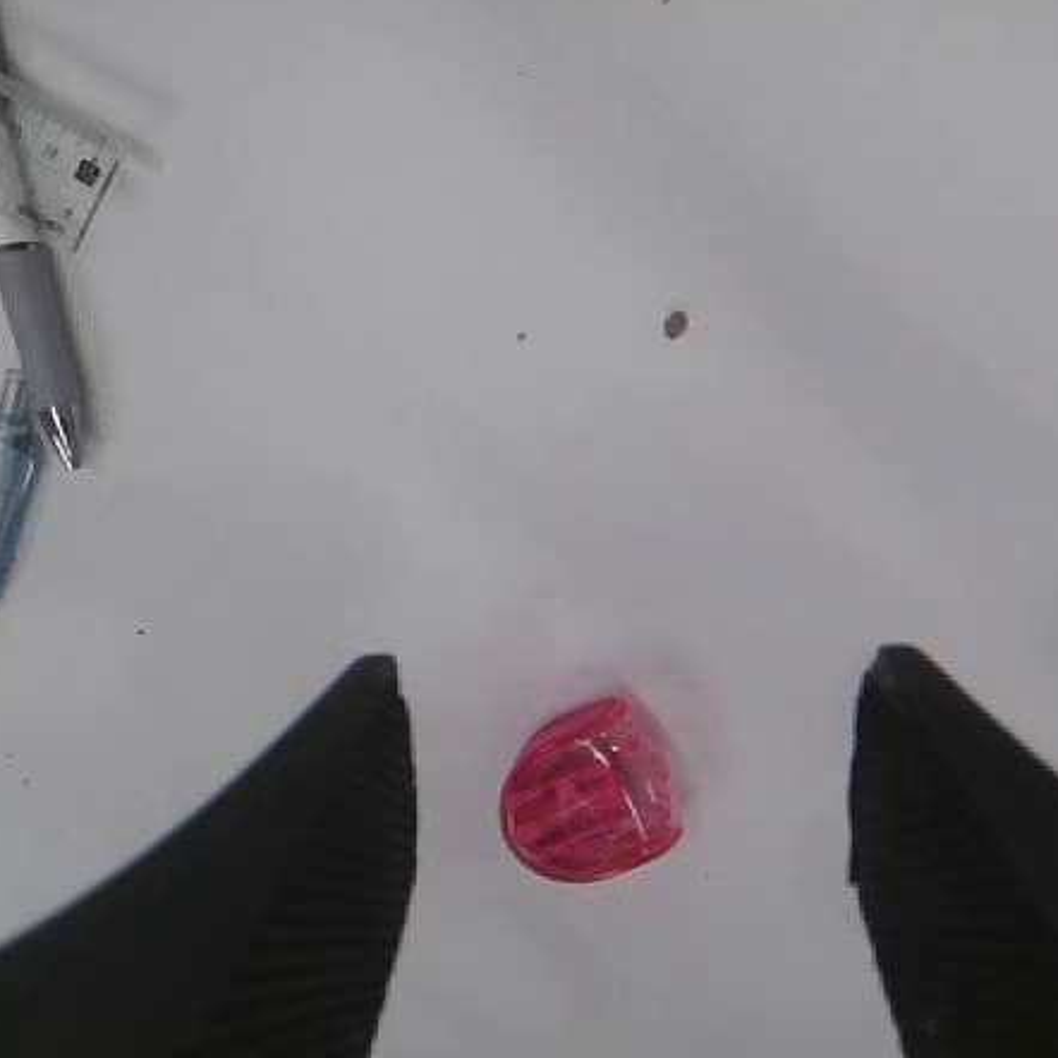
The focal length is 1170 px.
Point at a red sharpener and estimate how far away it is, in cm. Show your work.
Position in the image: (592, 791)
Opposite edges: (500, 832), (674, 758)
Apparent size = √((674 − 500)² + (832 − 758)²) = 189 px
Physical size ≈ 4.5 cm
Depth = focal length × physical size / apparent size = 1170 × 4.5 / 189 = 27.9 cm
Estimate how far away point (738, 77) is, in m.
0.273
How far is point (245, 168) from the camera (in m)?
0.287
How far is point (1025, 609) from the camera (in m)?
0.277
